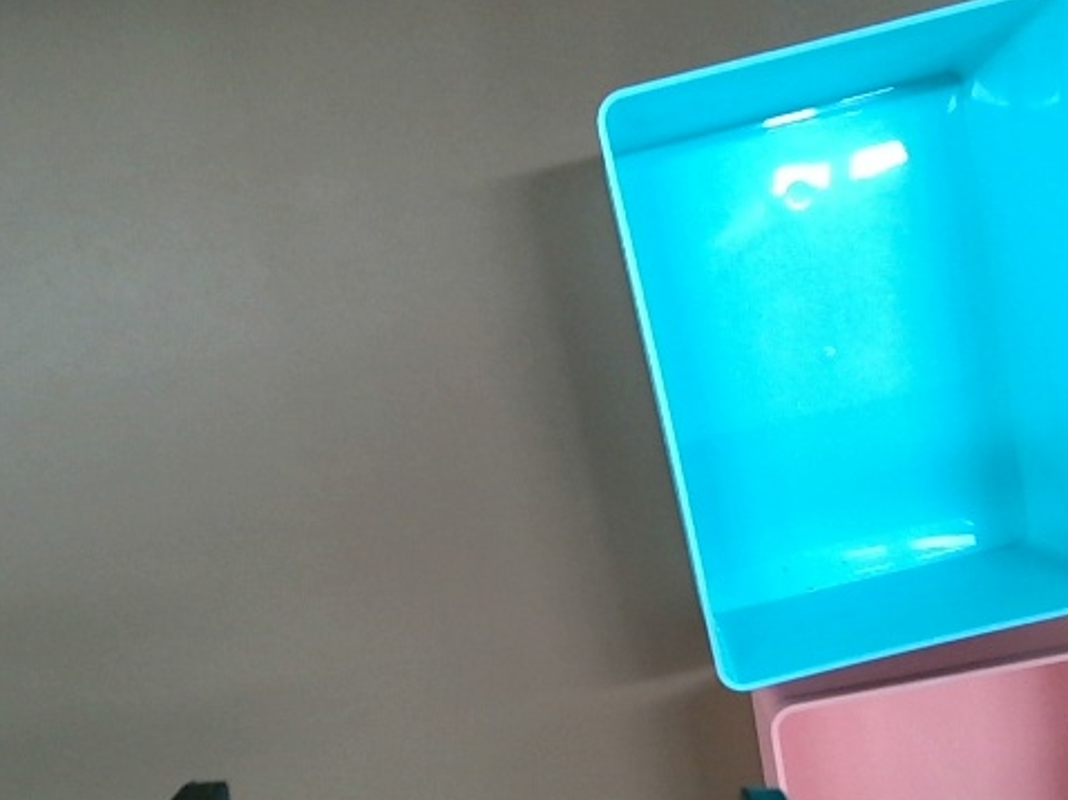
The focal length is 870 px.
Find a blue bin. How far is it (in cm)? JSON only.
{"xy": [861, 215], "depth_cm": 52.6}
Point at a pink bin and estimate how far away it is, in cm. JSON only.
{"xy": [1008, 781], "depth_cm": 59.0}
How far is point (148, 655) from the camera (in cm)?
56.9
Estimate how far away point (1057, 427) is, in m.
0.502
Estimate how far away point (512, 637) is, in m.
0.571
